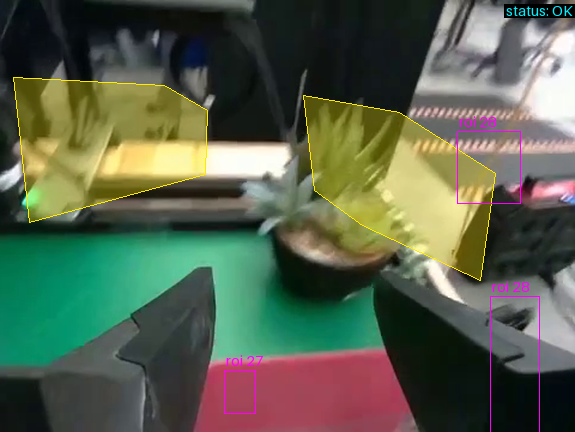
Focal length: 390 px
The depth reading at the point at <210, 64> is 124 cm.
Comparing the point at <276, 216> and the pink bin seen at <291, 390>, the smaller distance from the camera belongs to the pink bin seen at <291, 390>.
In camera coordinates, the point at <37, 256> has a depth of 30 cm.
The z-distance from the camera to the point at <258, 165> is 47 cm.
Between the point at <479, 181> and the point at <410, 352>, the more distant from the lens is the point at <479, 181>.
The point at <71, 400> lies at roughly 4 cm from the camera.
